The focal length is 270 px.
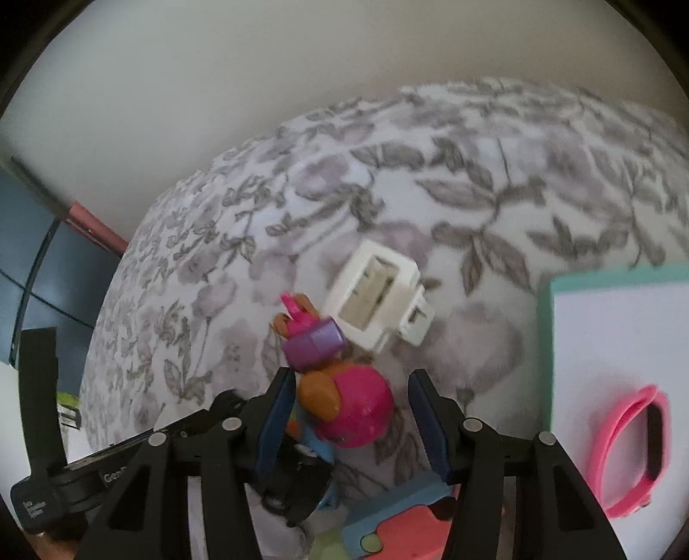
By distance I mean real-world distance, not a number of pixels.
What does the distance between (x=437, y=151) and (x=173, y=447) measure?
0.235m

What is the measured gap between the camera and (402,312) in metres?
0.120

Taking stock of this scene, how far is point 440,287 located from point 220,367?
0.565ft

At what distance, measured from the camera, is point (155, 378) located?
23.0cm

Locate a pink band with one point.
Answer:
[633,448]

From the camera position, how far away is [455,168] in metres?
0.171

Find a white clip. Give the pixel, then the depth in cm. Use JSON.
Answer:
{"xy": [375, 297], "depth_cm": 13.0}

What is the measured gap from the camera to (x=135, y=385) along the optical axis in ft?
0.811

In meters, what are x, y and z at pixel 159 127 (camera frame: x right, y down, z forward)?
(-0.471, -0.438, 0.420)

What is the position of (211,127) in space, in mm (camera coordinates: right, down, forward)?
(-294, -377, 416)

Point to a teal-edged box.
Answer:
(603, 336)

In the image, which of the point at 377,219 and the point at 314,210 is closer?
the point at 377,219

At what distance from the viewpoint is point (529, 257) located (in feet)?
0.408

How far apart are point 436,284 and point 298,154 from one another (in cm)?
24.4

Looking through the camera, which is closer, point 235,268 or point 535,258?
point 535,258

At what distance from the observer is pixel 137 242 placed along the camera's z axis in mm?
517

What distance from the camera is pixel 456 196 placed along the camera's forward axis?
0.161 metres

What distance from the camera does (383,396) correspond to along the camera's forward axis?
103 millimetres

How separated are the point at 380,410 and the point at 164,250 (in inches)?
17.28

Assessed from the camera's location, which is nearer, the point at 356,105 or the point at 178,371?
the point at 178,371
